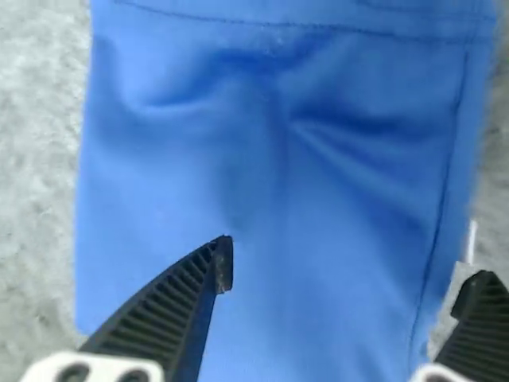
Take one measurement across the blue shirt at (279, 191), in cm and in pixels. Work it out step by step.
Real size ≈ 17.6 cm
Edge pixels: (76, 191), (471, 191)
Size in pixels = 471 - 76 = 395 px
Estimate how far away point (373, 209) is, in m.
0.139
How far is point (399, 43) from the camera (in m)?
0.138
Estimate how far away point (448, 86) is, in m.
0.136
